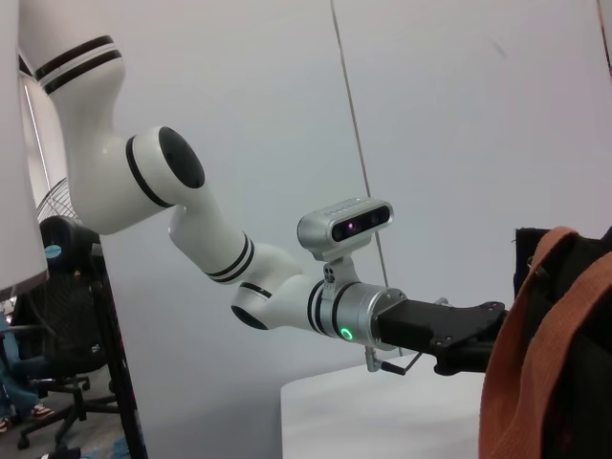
Q1. In terms of distance to the camera, which is greater: the office chair at (x=67, y=316) or pixel (x=189, y=212)?
A1. the office chair at (x=67, y=316)

Q2. How far is pixel (x=395, y=153) from where the picture was taken in metres?
A2. 0.859 meters

Q3. Assess if pixel (x=88, y=383) is at a larger distance from the camera than pixel (x=242, y=415).
A3. yes

